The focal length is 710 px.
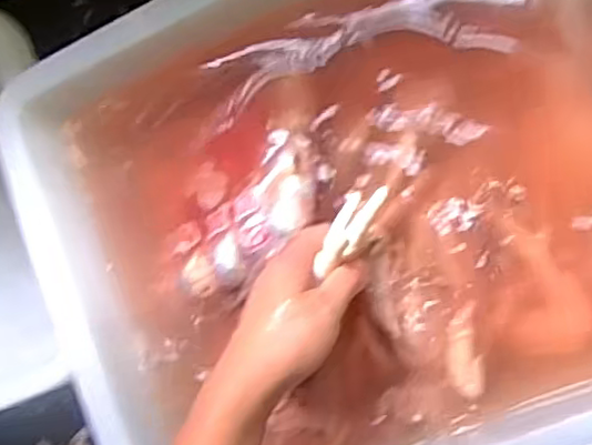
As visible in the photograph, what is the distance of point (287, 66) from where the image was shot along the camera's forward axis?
0.537 m

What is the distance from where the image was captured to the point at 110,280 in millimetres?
554

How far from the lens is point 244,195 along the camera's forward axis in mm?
541

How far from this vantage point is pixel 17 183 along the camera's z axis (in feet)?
1.732

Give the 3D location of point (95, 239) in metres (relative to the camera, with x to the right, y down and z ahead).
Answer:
(-0.143, 0.012, 0.558)

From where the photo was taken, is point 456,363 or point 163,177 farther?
point 163,177

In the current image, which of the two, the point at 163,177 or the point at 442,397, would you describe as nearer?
the point at 442,397

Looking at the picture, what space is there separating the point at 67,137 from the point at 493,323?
341 mm

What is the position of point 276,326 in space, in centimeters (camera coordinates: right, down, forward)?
(-1.0, 6.4, 44.7)

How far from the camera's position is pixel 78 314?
0.527m

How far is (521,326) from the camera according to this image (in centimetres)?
51.7

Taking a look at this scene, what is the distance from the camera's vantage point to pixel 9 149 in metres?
0.533

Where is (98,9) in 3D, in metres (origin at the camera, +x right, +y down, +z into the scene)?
(-0.174, -0.192, 0.678)

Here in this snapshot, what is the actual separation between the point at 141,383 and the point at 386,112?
0.266 m

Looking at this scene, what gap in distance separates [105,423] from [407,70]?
0.334 m

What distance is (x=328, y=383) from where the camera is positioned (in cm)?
55.2

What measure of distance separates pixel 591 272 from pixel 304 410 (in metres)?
0.237

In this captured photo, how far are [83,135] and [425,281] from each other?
0.892ft

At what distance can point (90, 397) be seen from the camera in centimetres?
52.0

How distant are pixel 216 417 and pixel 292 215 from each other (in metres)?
0.156
